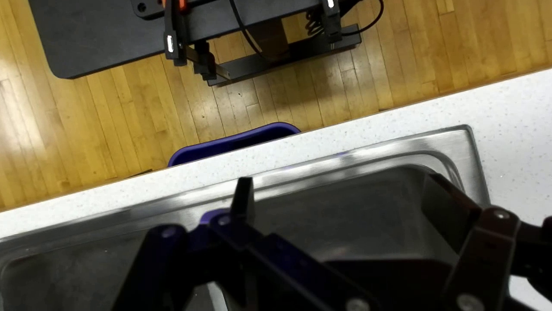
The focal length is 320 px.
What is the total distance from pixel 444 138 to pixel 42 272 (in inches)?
29.50

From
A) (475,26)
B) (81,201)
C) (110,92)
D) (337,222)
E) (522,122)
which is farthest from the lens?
(110,92)

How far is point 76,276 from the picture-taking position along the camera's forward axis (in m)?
0.634

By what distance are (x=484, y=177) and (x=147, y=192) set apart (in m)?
0.464

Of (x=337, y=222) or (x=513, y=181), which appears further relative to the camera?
(x=337, y=222)

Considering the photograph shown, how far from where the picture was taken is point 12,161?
61.16 inches

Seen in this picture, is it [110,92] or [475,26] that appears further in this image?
[110,92]

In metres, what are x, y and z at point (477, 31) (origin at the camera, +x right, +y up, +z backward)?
(0.798, 0.496, -1.269)

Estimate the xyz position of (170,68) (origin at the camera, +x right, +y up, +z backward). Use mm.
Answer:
(-479, 389, -1415)

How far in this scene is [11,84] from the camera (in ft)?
4.929

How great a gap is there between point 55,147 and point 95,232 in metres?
1.306

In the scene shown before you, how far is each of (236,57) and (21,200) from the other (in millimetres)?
1300

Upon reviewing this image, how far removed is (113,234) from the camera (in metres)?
0.489

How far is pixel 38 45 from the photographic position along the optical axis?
1.465 metres

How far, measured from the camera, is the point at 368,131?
1.373 ft

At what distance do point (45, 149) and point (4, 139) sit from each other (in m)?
0.216

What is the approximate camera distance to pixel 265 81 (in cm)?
137.9

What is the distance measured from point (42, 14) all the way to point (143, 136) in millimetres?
1081

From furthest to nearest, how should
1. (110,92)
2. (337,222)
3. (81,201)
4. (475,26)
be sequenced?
(110,92) > (475,26) > (337,222) > (81,201)

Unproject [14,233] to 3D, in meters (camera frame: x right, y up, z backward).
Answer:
(-0.414, -0.121, -0.496)

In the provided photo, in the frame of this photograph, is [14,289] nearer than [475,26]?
Yes

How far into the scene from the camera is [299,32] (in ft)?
3.984

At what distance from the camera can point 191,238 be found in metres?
0.113
